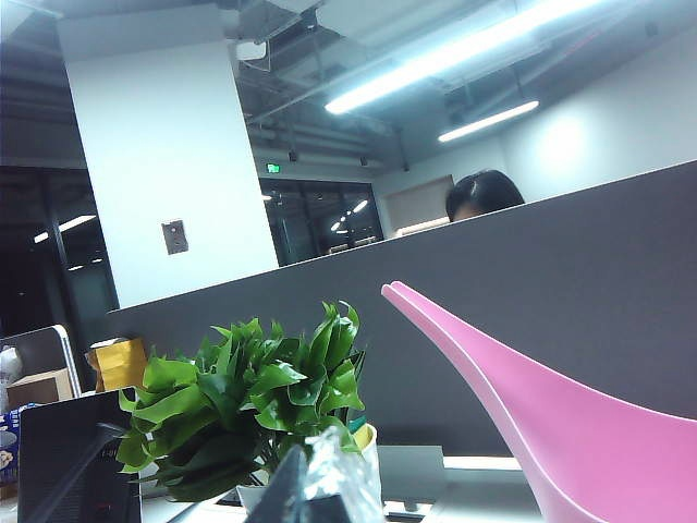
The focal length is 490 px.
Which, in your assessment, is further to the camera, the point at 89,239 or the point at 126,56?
the point at 89,239

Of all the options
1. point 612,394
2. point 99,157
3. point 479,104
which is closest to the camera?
point 612,394

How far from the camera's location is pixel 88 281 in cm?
371.9

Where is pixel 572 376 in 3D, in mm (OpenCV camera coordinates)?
(260, 139, 595)

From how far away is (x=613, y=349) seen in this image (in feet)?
1.873

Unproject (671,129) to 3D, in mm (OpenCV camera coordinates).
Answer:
(2537, -1049, 3983)

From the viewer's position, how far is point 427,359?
68.1 cm

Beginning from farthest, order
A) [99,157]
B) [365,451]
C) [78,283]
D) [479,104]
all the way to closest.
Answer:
[479,104], [78,283], [99,157], [365,451]

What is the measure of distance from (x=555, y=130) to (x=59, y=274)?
430.8cm

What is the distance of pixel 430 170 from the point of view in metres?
5.229

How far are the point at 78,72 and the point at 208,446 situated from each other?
2800 mm

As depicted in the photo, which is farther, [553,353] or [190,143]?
[190,143]

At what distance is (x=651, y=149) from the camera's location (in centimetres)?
407.2

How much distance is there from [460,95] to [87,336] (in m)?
4.005

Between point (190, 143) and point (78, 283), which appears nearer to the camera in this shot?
point (190, 143)

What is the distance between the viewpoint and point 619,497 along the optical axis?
270 mm

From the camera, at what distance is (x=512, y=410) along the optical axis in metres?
0.308

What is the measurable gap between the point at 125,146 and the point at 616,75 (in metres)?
3.918

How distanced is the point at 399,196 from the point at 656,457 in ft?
17.062

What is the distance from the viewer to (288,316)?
2.599 feet

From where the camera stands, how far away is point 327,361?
47.8 centimetres

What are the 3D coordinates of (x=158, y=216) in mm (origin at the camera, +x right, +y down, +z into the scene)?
(-1063, -237, 2690)

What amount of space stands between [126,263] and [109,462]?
212.9 centimetres
